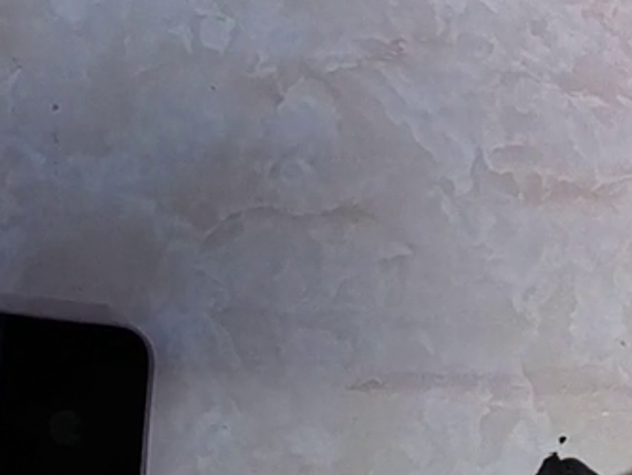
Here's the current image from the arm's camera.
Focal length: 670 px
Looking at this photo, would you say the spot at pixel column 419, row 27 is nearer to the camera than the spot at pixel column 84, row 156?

no

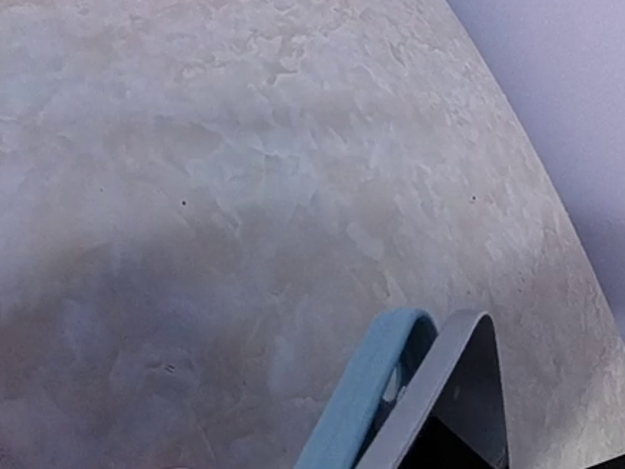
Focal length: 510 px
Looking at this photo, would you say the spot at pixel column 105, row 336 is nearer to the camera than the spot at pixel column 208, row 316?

yes

